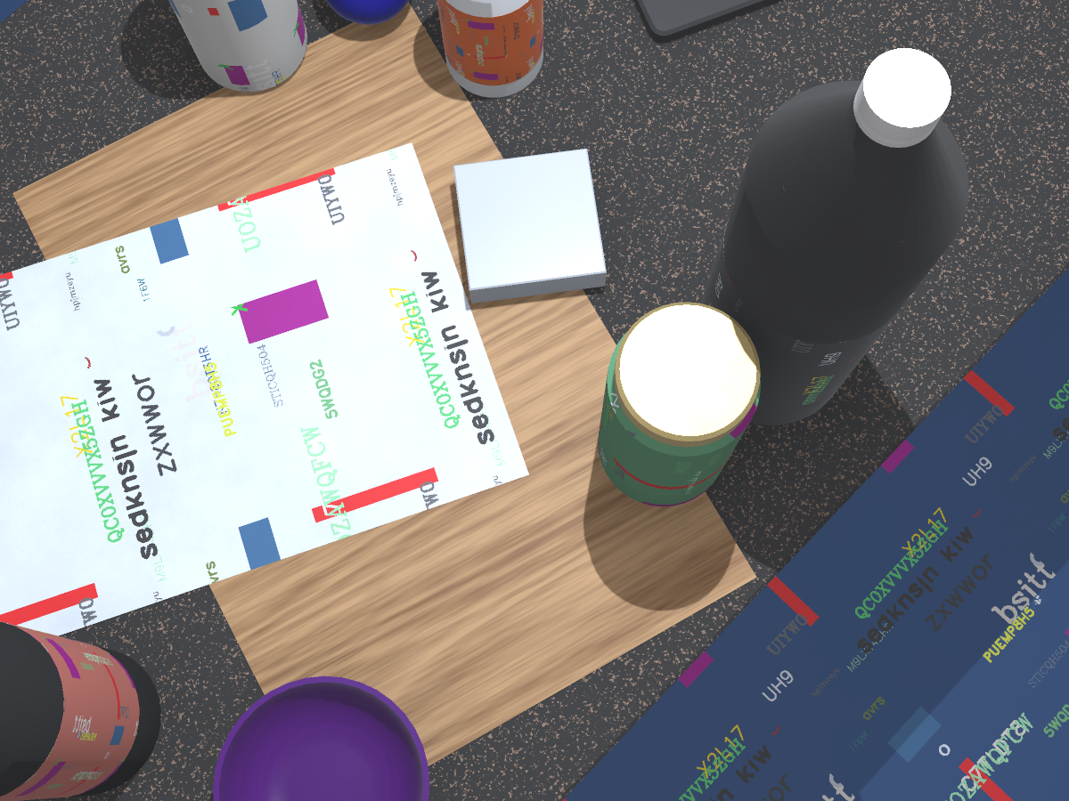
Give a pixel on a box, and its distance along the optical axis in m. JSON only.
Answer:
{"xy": [529, 225], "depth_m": 0.768}

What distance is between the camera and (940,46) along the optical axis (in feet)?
2.691

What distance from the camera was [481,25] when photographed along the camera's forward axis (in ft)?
2.410

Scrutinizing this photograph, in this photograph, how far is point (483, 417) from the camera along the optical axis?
0.765 m

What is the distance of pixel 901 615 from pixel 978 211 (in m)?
0.831

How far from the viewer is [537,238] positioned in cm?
76.6

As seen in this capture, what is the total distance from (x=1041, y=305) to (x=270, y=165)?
1.109 m

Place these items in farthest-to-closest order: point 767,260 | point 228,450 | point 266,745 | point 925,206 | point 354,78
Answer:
point 354,78
point 228,450
point 266,745
point 767,260
point 925,206

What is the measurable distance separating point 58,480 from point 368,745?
0.226 meters

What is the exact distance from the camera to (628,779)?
1.491 m

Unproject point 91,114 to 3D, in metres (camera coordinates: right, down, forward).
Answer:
(-0.262, -0.169, 0.815)

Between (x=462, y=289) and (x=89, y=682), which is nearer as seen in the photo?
(x=89, y=682)

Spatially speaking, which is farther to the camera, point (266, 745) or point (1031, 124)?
point (1031, 124)

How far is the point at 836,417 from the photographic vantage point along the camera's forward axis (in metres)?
0.764

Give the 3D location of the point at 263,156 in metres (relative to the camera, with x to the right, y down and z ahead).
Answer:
(-0.159, -0.143, 0.807)

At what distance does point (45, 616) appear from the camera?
74.0 cm

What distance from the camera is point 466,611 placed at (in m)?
0.738

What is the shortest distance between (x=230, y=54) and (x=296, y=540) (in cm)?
27.3
